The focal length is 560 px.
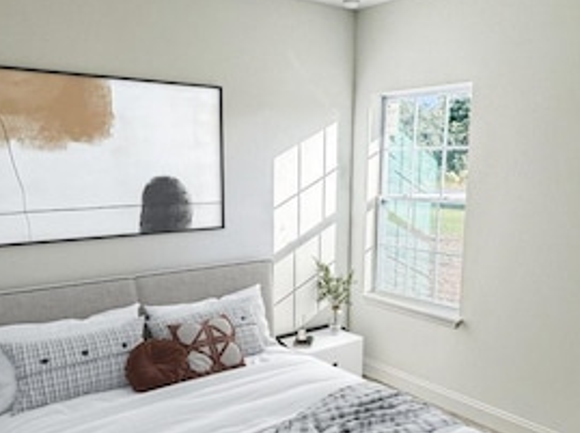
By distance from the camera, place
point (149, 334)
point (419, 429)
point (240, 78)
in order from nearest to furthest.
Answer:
point (419, 429) → point (149, 334) → point (240, 78)

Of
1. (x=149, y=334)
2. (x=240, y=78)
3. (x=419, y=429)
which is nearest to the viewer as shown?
(x=419, y=429)

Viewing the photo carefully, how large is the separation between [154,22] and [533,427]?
3208 millimetres

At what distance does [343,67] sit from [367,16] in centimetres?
38

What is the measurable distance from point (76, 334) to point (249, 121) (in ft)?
5.75

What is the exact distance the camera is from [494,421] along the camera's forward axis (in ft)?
11.3

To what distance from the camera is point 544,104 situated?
3.15 m

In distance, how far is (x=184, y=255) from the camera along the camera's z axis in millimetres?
3525

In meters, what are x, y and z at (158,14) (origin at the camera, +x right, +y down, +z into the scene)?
(-0.74, -1.13, 3.30)

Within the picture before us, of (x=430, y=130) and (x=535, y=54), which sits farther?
(x=430, y=130)

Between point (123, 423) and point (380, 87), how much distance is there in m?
2.85

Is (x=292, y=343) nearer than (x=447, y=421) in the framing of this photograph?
No

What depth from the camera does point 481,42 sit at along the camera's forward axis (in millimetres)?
3439

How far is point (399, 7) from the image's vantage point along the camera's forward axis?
12.9ft

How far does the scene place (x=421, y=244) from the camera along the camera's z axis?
3993 millimetres

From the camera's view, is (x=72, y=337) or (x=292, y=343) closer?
(x=72, y=337)

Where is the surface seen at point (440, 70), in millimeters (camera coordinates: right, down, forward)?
(959, -911, 3681)

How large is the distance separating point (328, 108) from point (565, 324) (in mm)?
2145

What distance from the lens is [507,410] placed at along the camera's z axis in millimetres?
3373

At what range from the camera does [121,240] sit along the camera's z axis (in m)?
3.26

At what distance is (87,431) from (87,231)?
3.91 feet

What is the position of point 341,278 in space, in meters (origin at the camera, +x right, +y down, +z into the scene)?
(0.40, 0.51, 4.39)

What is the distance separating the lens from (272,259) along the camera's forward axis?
3.95 meters
